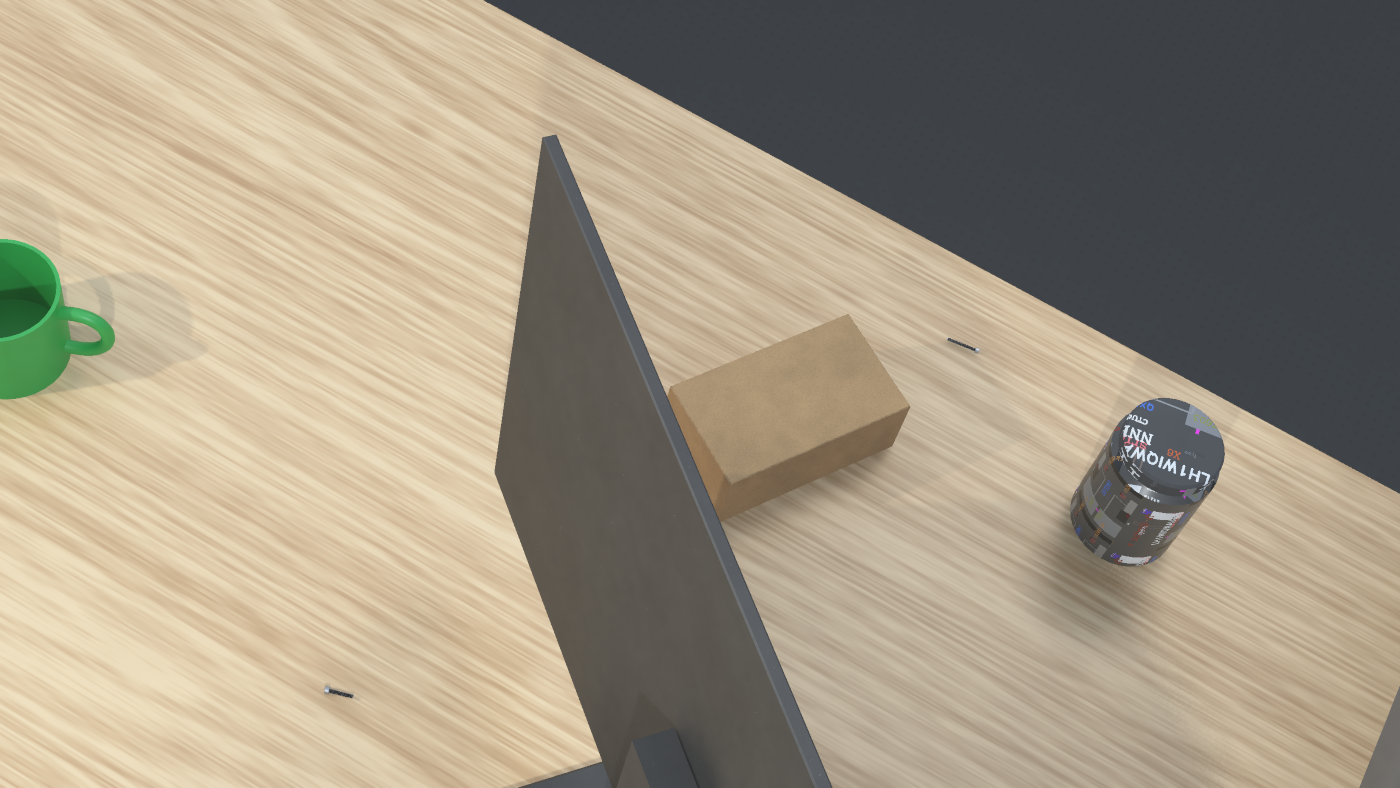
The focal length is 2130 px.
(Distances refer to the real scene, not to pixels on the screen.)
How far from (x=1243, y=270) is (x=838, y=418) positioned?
4.629ft

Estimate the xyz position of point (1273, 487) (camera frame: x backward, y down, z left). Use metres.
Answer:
(-1.659, 0.073, -0.446)

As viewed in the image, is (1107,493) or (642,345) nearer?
(642,345)

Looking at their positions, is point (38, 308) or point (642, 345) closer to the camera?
point (642, 345)

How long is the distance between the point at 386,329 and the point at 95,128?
0.947 ft

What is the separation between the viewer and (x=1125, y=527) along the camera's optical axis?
1551 millimetres

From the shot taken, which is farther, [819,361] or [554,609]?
[819,361]

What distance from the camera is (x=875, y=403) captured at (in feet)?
5.15

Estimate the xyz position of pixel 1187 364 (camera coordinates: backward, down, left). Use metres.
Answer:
(-2.722, -0.038, -0.622)

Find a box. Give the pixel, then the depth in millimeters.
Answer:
(787, 415), 1553 millimeters

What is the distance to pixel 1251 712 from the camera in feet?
5.10

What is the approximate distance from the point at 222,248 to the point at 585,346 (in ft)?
1.82

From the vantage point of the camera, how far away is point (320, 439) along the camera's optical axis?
1.55m

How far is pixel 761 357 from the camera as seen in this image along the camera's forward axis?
1.57 meters

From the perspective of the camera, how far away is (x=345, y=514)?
1.53 metres

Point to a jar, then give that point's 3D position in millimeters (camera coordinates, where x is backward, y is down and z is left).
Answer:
(1147,482), at (-1504, 62, -316)

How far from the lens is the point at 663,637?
1161 mm

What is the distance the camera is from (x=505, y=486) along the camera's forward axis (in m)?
1.44

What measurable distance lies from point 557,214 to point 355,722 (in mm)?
461
